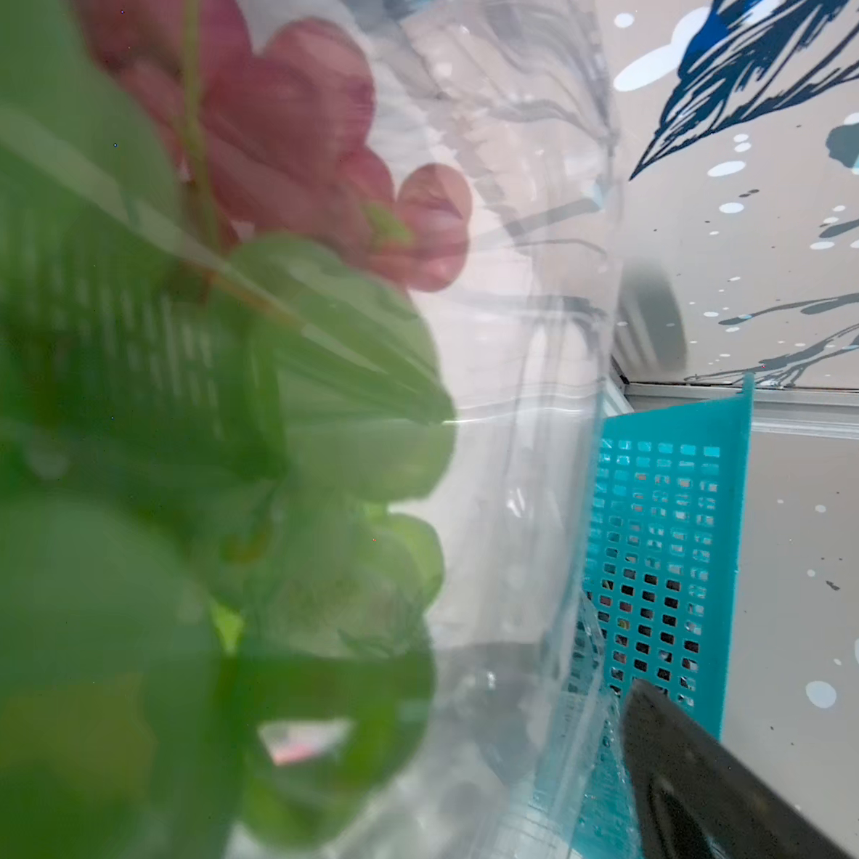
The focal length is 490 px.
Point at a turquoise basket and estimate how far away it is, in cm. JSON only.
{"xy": [674, 454], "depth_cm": 33.7}
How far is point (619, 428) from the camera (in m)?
0.371
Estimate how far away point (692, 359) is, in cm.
51.8
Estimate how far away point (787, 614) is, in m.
0.520
